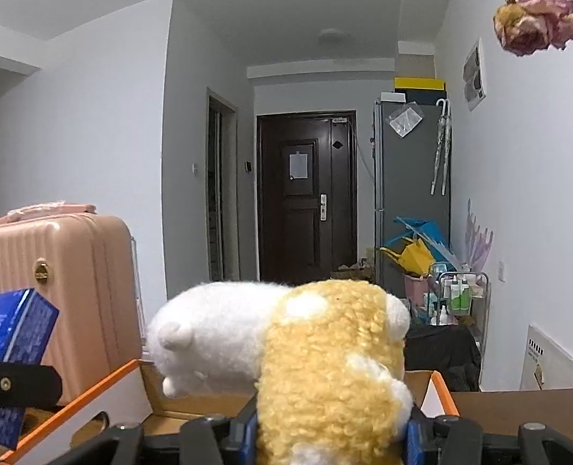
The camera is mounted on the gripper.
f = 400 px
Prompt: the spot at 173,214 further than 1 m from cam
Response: yep

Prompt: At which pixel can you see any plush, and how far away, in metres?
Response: 324,380, 0.1 m

